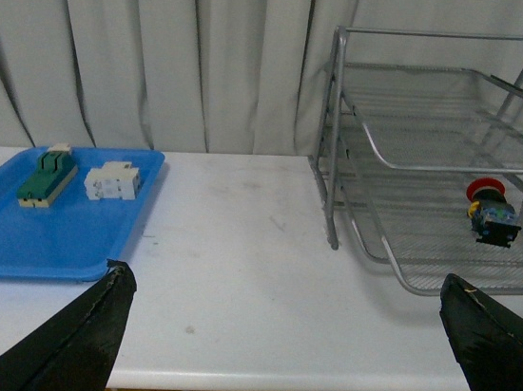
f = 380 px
Q: Find the true width of the white blocky component seen at 112,182. Reply in plain English.
A: About 83 mm.
Q: Find the distance between the green-and-cream switch block seen at 46,178 and the camera. Reply in plain English.
A: Roughly 598 mm.
Q: How far into the scene is the rack seen at 399,167, counting from the camera? Reply in plain English.
A: Estimated at 379 mm.
Q: Depth estimate for the white blocky component seen at 112,182, please. Reply in plain English.
A: Around 591 mm.
Q: How far is the button seen at 492,212 from me, looking through this camera? Reply in plain English.
A: Roughly 456 mm from the viewpoint.
Q: Tell me the distance from the camera to the flat blue tray seen at 0,243. Reply in plain English.
A: The camera is 507 mm from the flat blue tray seen at 0,243.
